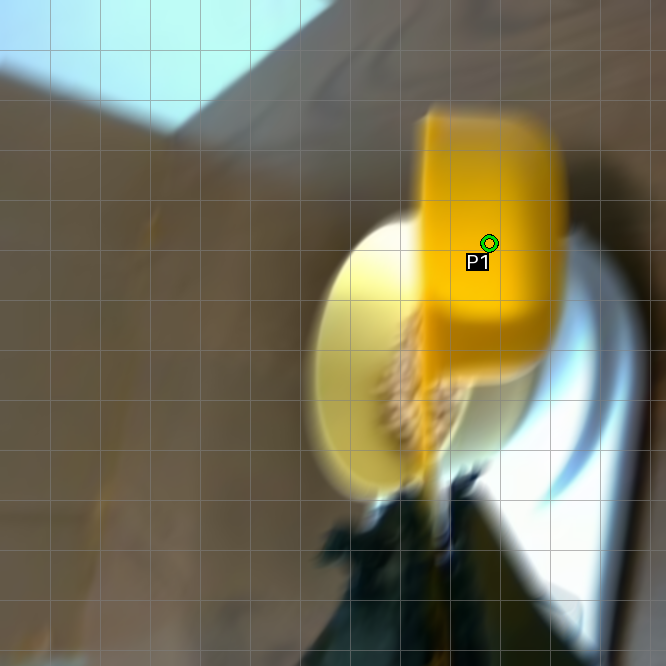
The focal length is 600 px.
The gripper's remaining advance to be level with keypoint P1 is 3.6 cm.
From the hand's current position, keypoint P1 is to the right.
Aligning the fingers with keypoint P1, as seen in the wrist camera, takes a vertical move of 4.0 cm up.
